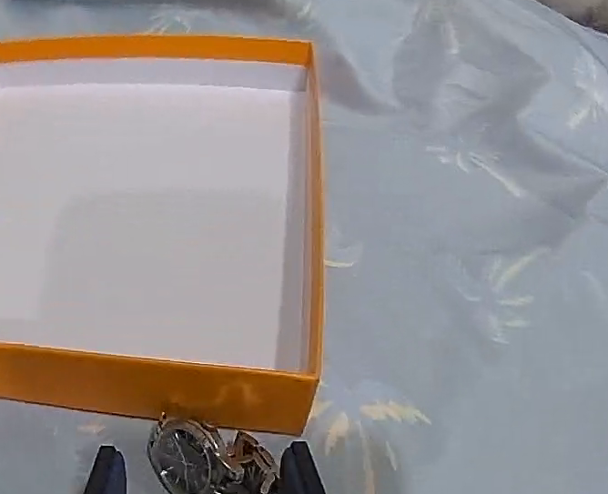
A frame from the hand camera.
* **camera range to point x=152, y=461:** 14.3 cm
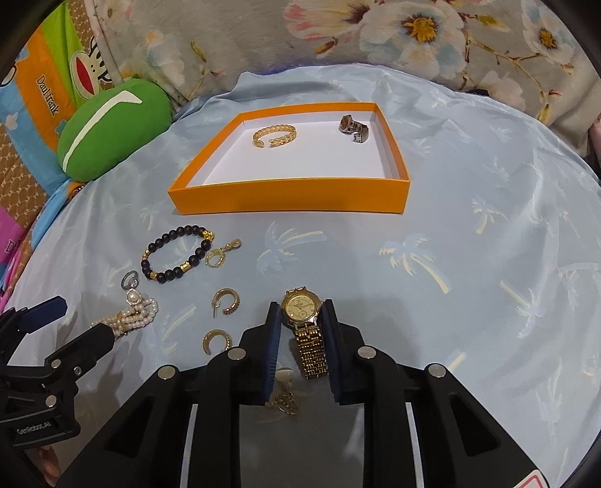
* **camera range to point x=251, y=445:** 8.4 cm
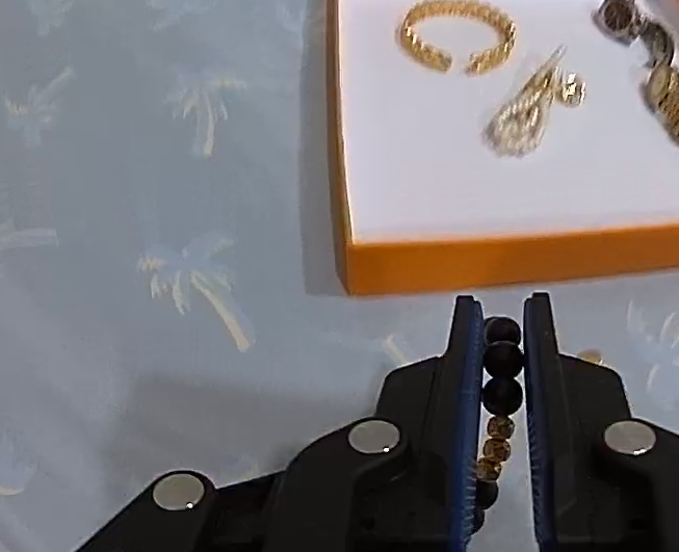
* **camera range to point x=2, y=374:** 20.6 cm
